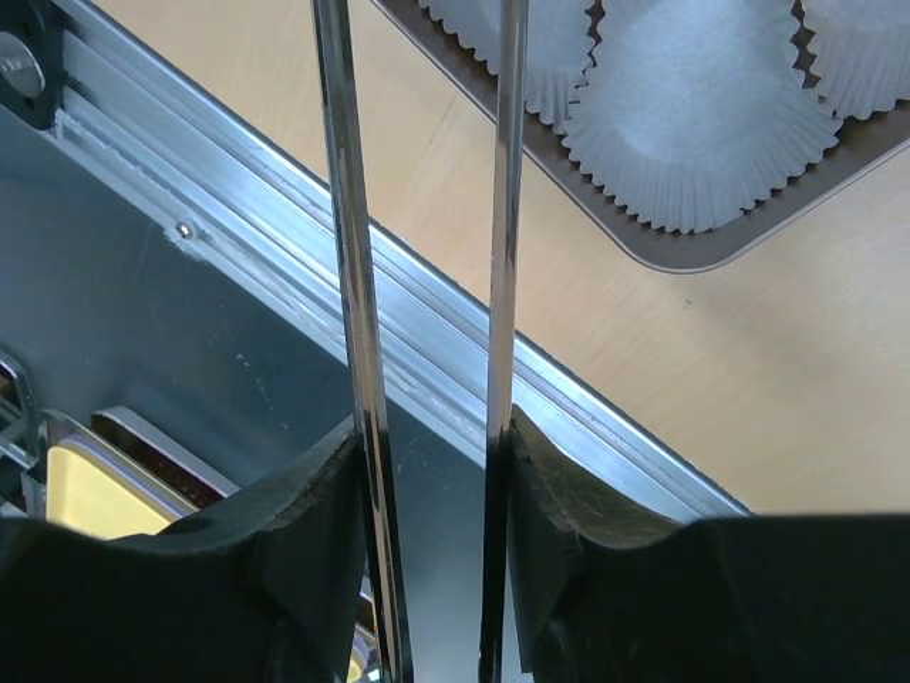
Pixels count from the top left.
Query: How far to the side of the end effector does the tray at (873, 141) lie, in centimetres? A rough figure will do.
Result: Right by 11 cm.
Query: How far forward until the jaws are level with the tray, in centimetres? A rough figure will do.
Result: About 5 cm.
